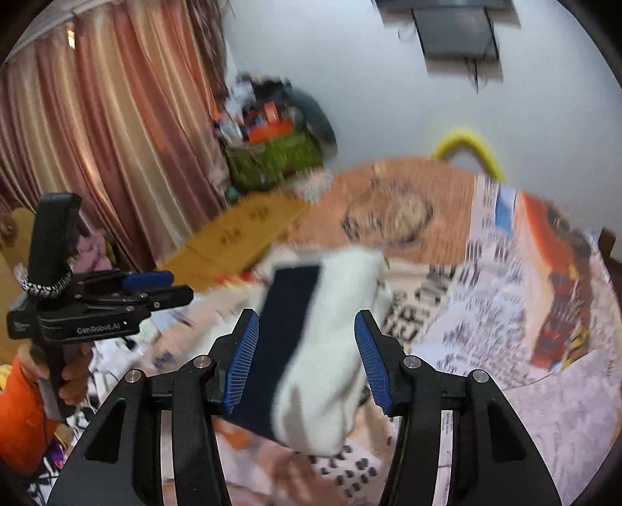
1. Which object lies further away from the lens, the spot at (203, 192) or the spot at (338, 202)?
The spot at (203, 192).
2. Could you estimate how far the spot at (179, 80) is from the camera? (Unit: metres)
1.24 m.
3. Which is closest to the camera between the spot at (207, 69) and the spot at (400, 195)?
The spot at (400, 195).
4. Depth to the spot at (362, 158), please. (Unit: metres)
1.46 m.
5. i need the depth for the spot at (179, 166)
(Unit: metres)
1.41 m.
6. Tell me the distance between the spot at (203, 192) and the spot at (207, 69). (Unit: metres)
1.06 m.
